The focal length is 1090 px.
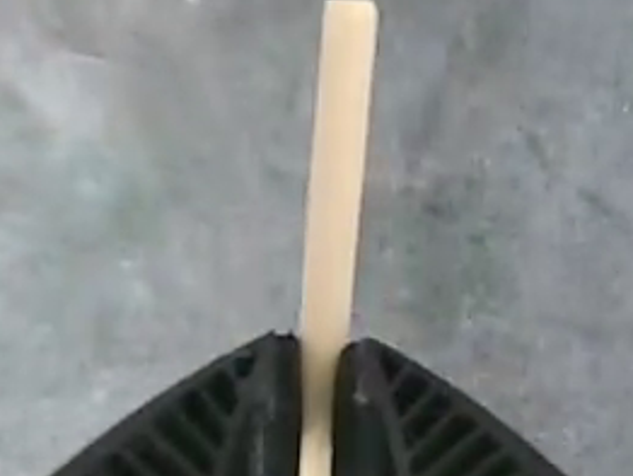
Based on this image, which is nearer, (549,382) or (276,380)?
(276,380)

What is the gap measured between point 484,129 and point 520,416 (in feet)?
0.177

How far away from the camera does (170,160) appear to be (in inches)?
8.03

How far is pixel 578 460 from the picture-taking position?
0.200m

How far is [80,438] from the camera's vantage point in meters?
0.217

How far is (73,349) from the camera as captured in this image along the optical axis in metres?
0.214

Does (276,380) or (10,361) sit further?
(10,361)

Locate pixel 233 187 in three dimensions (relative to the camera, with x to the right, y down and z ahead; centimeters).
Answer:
(-1.5, -0.9, 20.3)

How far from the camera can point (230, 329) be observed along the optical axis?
0.208 metres

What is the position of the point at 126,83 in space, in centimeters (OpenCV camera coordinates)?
(-3.5, -2.9, 20.3)

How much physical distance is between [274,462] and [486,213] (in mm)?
86

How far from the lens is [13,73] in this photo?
0.677 ft

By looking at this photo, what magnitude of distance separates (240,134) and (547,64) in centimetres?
5.7

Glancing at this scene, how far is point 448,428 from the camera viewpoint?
115mm

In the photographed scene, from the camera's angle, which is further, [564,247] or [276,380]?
[564,247]

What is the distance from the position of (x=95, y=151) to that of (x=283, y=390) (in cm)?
9.5

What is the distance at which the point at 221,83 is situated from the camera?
0.655ft

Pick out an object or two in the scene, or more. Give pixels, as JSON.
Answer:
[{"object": "single chopstick", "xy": [341, 146]}]
